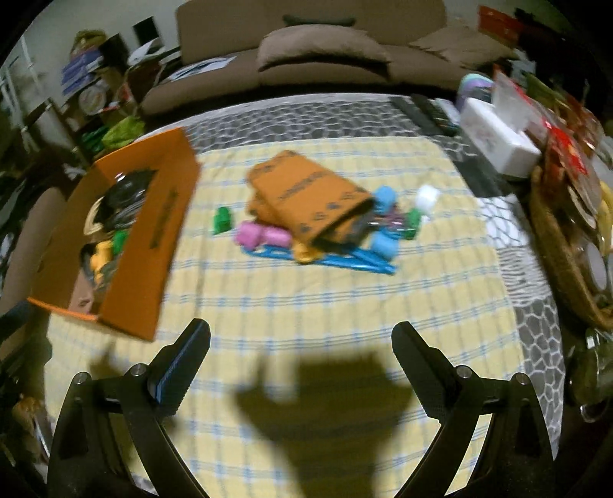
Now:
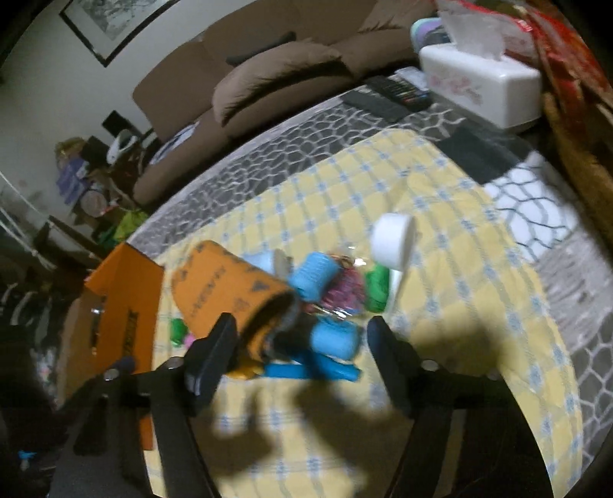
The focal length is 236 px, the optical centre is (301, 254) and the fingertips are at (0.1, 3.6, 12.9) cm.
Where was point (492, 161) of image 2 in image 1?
[485, 187]
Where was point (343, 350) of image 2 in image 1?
[390, 252]
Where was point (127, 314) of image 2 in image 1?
[169, 192]
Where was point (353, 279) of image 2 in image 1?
[399, 213]
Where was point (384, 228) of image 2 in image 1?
[425, 192]
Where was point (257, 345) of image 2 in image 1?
[344, 230]
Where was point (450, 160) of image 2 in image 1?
[460, 175]
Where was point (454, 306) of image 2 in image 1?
[450, 250]
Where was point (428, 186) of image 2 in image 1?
[443, 183]
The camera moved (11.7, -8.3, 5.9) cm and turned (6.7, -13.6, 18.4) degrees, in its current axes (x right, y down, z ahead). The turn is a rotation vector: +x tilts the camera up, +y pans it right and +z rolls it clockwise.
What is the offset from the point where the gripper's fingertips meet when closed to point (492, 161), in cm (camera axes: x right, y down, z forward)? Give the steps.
Match in image 1: (485, 187)
Lens distortion: too large to triangulate
Depth ≈ 17.7 cm
Right of the camera ≈ 20.8 cm
Down from the camera ≈ -10.1 cm
From the fingertips = (right, down, depth) - fingertips = (20.8, -10.1, 17.7) - (0.1, 3.6, 12.9) = (20.7, -13.7, 4.8) cm
Between the fingers? no
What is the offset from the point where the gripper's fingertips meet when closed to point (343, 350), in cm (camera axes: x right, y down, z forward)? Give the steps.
Match in image 1: (390, 252)
Lens distortion: small
Corrected for the turn = (390, 252) rotated by (-6.7, 13.6, -18.4) degrees = (459, 239)
Shift in x = 459 - 343 = 116 px
Pixels from centre = 459 - 301 = 158 px
Depth = (focal length * move right - pixels from centre * move ahead) / shift = (236 * 11.7 - 158 * 5.9) / 116 = (2761.2 - 932.2) / 116 = 1829 / 116 = 15.8 cm
Right of the camera ≈ 3.0 cm
Down from the camera ≈ 6.9 cm
From the fingertips = (right, down, depth) - fingertips = (3.0, 6.9, 15.8) - (0.1, 3.6, 12.9) = (2.9, 3.3, 2.9) cm
Between the fingers? no
